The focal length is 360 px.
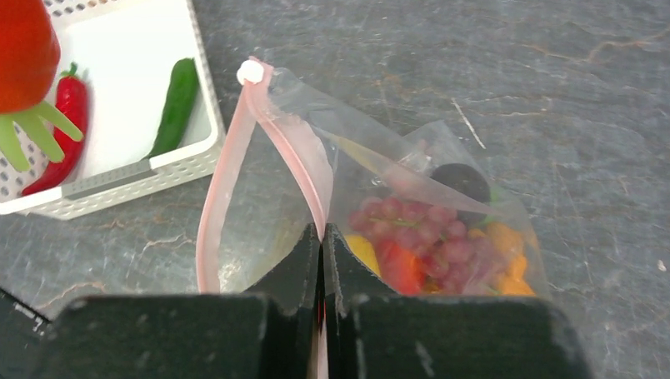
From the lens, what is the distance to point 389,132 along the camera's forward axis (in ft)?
1.333

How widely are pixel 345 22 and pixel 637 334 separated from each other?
17.75 inches

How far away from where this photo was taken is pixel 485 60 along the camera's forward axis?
1.421 feet

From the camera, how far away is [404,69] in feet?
1.413

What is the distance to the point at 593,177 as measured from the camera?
0.386 metres

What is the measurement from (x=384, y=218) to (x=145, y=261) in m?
0.258

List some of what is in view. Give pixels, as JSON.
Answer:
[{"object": "carrot", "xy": [7, 46]}, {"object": "small white slider", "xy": [250, 71]}, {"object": "pink zipper", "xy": [222, 183]}]

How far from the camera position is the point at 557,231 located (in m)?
0.369

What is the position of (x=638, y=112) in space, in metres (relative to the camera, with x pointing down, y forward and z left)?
(-0.087, 0.409, -0.341)

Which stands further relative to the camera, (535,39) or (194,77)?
(535,39)

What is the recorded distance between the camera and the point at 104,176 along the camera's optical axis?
306 mm

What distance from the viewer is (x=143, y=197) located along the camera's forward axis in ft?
1.266

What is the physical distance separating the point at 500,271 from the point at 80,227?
44.5 cm

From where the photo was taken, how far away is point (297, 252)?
107mm

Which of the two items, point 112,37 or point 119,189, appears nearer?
point 119,189

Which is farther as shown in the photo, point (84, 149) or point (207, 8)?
point (207, 8)

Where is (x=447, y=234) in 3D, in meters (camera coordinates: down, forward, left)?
(0.050, 0.402, -0.125)

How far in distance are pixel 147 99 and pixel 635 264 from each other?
55.2 centimetres
